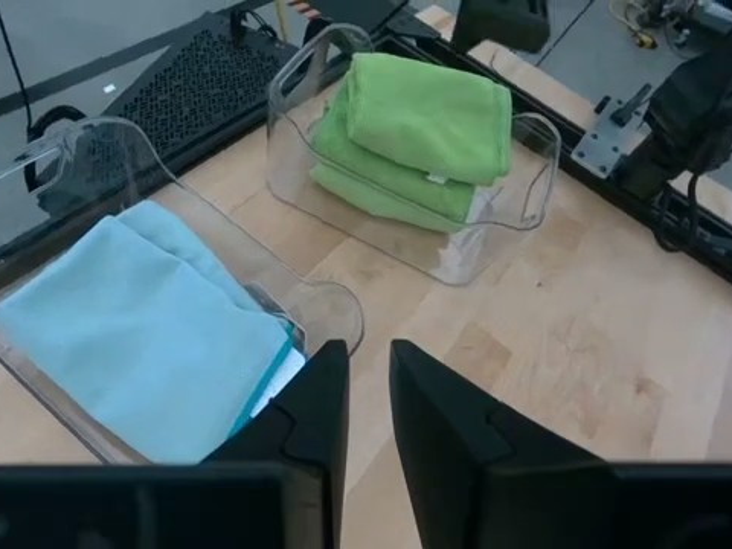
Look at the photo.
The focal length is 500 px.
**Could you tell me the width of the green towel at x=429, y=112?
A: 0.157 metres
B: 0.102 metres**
A

